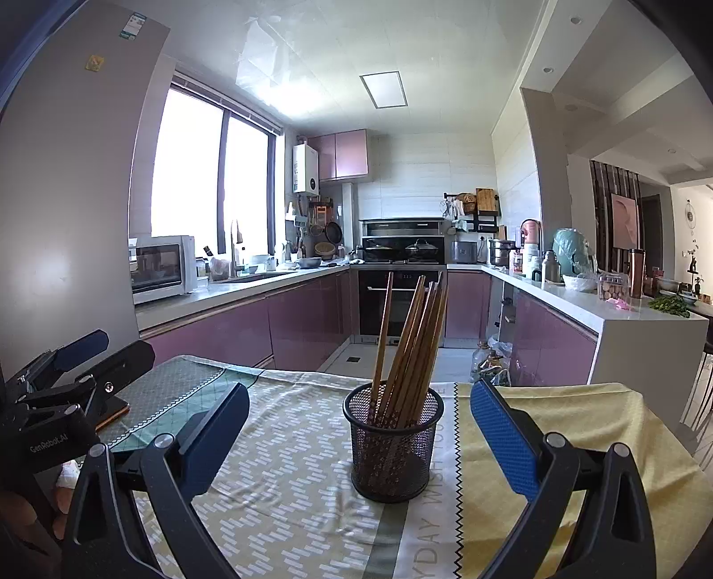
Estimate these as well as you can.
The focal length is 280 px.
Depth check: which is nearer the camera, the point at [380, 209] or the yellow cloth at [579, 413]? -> The yellow cloth at [579, 413]
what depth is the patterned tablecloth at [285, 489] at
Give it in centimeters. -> Approximately 22.6 cm
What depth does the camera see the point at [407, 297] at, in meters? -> Approximately 2.460 m
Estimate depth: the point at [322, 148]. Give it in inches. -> Approximately 103.5 in
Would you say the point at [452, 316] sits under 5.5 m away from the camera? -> Yes
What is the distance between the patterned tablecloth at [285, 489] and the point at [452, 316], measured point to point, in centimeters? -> Approximately 234.9 cm
